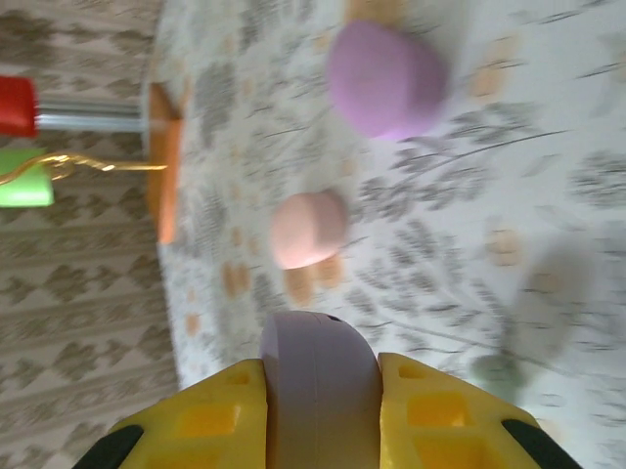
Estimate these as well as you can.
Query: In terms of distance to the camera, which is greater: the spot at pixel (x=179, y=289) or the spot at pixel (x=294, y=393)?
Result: The spot at pixel (x=179, y=289).
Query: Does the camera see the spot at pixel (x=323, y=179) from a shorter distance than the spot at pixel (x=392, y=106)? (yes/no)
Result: No.
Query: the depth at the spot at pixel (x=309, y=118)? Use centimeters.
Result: 24.2 cm.
